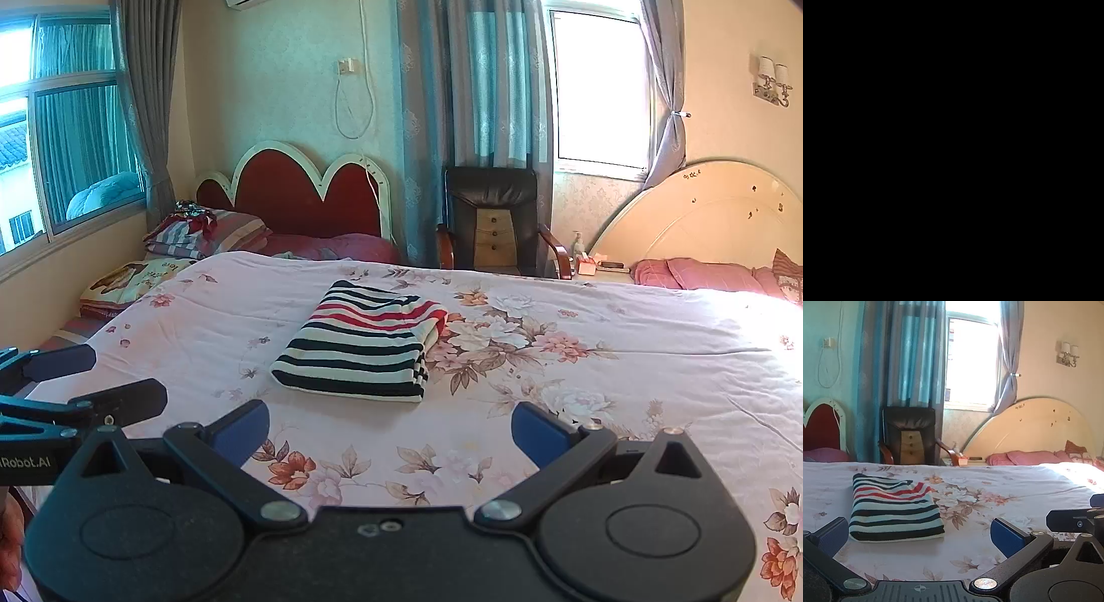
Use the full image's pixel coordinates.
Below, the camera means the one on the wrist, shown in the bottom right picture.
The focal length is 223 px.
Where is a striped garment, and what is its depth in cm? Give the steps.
Pixel: (895, 509)
Endpoints: (852, 506), (940, 515)
Span in pixels = sqrt((940 - 852)^2 + (515 - 506)^2) = 88 px
True span ≈ 22.3 cm
Depth = focal length * true span / span in pixels = 223 * 22.3 / 88 = 56.5 cm
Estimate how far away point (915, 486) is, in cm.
69.4
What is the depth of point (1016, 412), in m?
2.085
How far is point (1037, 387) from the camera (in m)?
2.020
